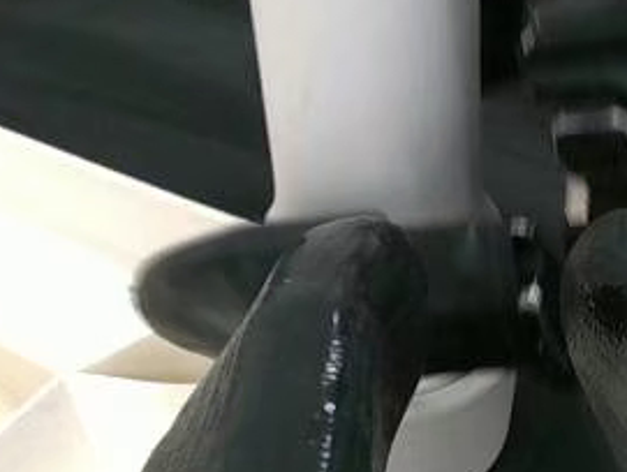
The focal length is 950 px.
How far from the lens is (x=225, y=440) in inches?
2.57

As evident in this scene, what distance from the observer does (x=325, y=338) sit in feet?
0.236

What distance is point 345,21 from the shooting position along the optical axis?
6.10 inches

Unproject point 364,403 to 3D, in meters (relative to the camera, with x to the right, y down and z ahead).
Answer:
(0.004, 0.012, 0.070)

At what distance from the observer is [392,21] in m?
0.155

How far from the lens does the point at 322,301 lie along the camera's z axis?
75 mm

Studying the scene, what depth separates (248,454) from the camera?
0.209 feet

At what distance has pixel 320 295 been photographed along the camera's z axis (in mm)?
75

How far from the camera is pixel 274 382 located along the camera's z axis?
0.224 feet

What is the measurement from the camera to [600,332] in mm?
82
